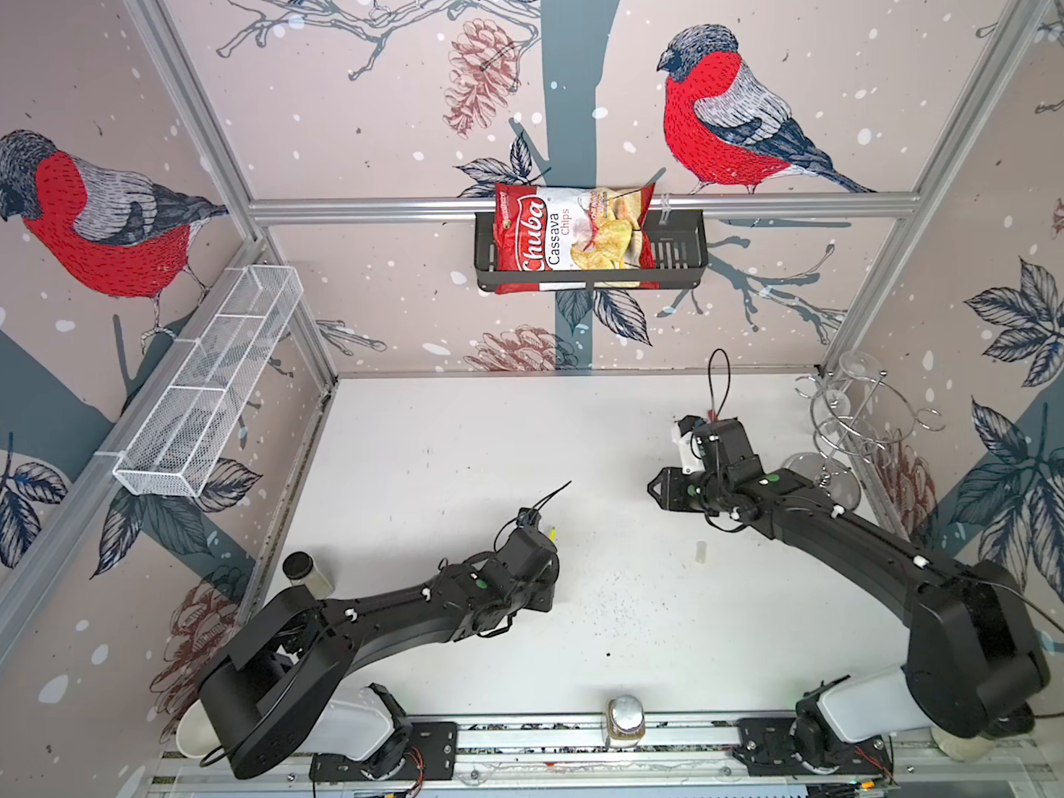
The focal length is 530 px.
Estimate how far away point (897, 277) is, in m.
1.037
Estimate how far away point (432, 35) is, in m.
0.777
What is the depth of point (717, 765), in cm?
73.7
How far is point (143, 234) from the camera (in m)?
0.742
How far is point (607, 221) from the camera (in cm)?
87.5
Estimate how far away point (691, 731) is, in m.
0.772
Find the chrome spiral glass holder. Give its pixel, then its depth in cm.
(858, 412), 116.2 cm
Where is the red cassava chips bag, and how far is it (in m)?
(546, 237), 0.898 m
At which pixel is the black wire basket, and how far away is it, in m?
(682, 246), 0.963 m
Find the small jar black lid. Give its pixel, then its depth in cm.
(299, 565), 84.4 cm
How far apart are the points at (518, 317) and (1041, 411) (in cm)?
89.6
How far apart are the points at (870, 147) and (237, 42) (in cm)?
101.3
